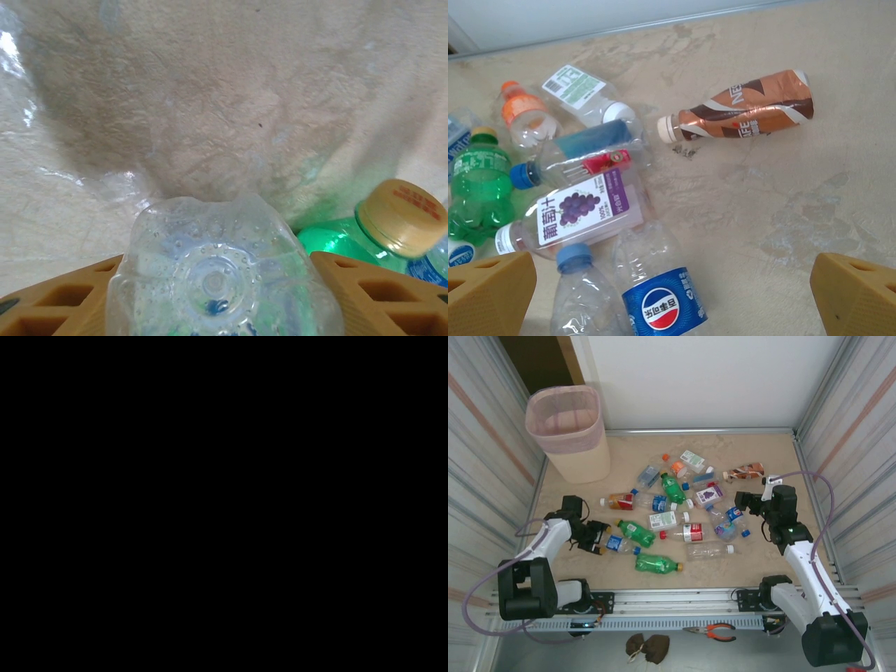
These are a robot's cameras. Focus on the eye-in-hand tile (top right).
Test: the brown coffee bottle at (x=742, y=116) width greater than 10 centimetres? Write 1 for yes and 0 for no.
0

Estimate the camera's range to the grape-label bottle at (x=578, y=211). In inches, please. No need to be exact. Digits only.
11

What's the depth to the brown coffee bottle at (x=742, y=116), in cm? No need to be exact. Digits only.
28

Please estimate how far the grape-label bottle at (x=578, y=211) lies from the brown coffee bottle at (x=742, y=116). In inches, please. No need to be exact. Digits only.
7

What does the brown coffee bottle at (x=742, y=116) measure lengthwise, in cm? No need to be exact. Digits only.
16

